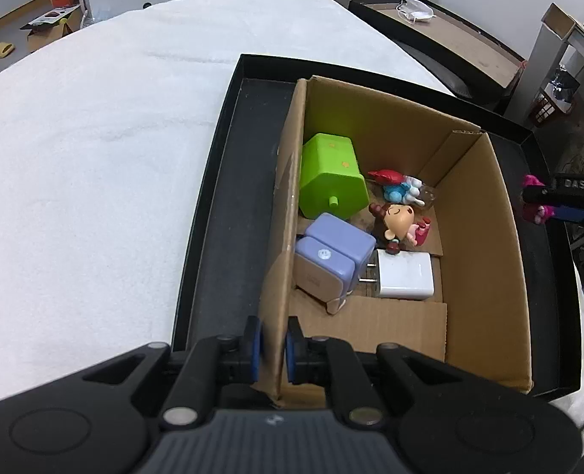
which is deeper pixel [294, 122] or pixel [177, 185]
pixel [177, 185]
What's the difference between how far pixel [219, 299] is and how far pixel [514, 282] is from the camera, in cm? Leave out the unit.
5.4
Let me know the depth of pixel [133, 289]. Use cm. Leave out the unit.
21.0
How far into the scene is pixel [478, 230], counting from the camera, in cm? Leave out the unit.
20.5
